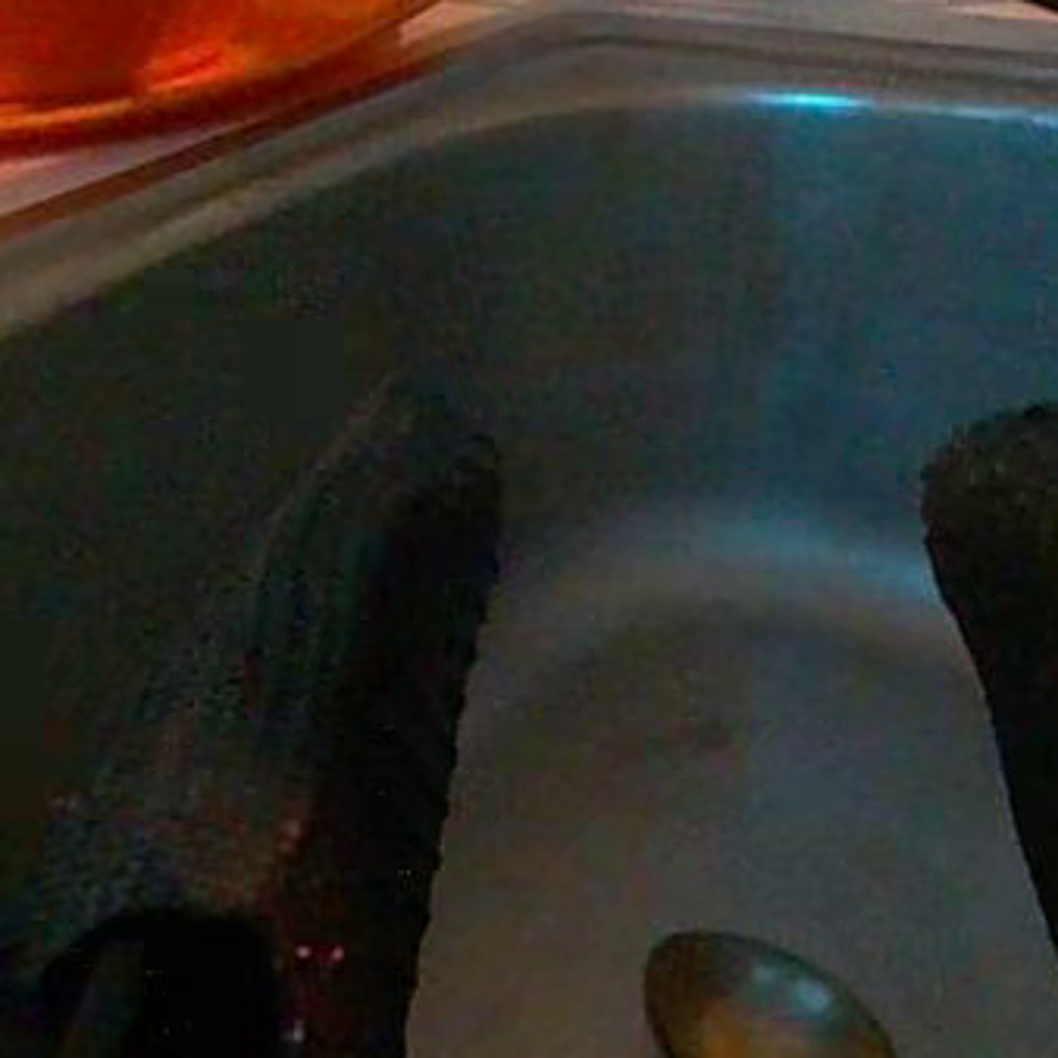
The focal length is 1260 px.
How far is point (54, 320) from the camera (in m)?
0.25
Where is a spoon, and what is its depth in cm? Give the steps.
Position in the image: (768, 1028)
Endpoints: (652, 1025), (881, 1025)
Span in pixels = 881 - 652 = 229 px
Physical span: about 5.3 cm
Depth = focal length * physical span / span in pixels = 1260 * 5.3 / 229 = 29.2 cm
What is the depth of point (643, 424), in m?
0.38
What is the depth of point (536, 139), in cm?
35.3
